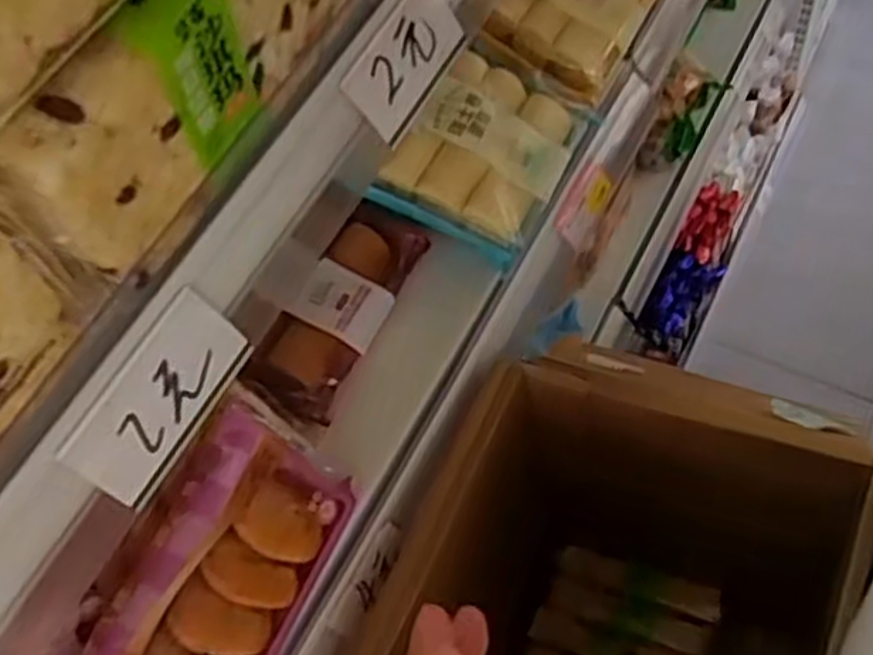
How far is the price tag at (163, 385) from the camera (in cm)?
31.8
